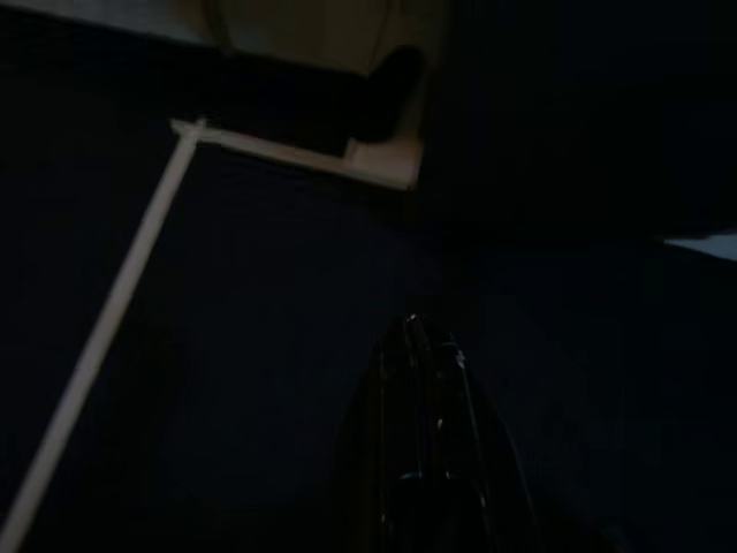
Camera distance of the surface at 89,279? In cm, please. I'd estimate 72.6 cm.
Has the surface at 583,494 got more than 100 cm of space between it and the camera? no
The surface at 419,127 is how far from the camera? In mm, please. I'd say 815 mm.
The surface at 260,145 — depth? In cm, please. That's 80.9 cm.
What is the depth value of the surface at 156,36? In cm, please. Estimated at 89.6 cm.
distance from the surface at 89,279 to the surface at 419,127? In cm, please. I get 58.9 cm.
